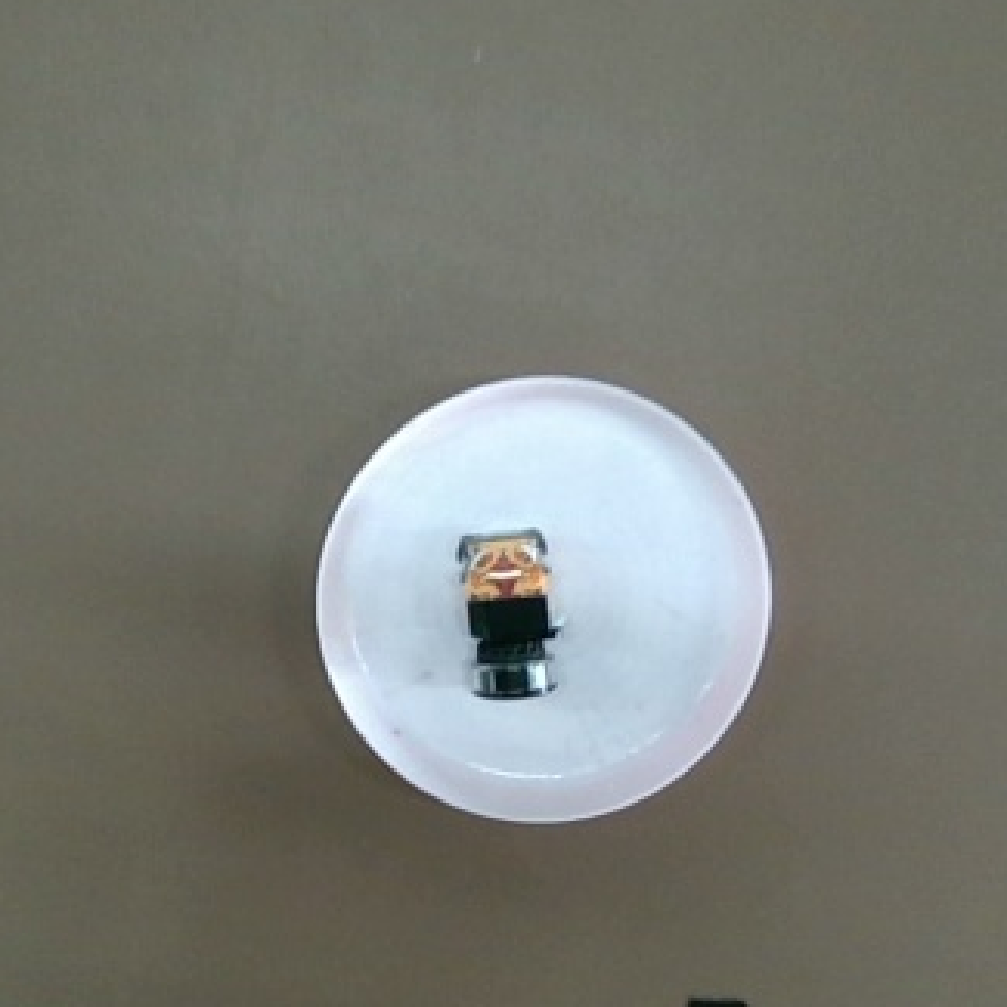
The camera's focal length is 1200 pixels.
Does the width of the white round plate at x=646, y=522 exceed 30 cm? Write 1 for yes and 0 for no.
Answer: 0
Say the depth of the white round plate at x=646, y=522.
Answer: 50.0 cm
